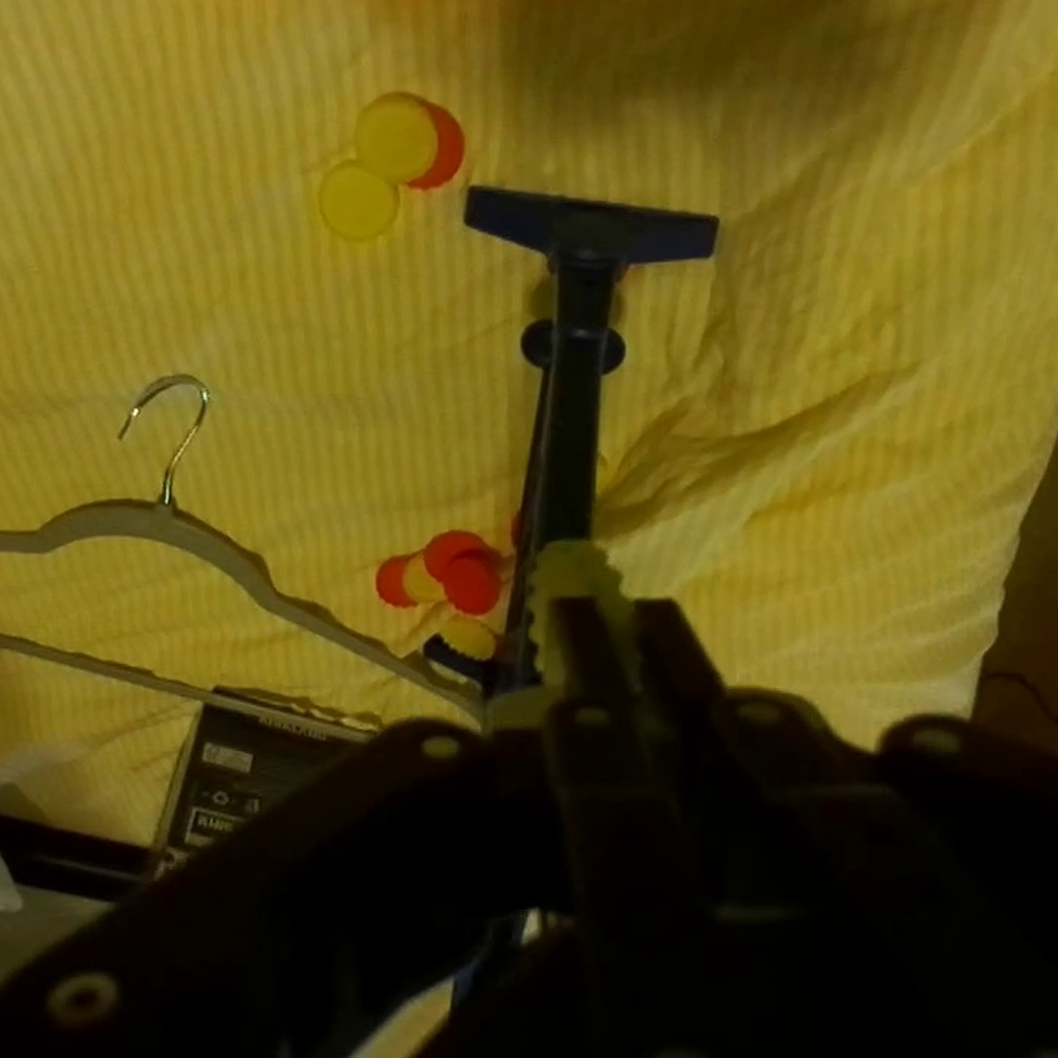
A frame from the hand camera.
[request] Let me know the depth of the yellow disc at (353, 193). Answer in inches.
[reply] 16.7
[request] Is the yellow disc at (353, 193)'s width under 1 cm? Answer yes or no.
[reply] no
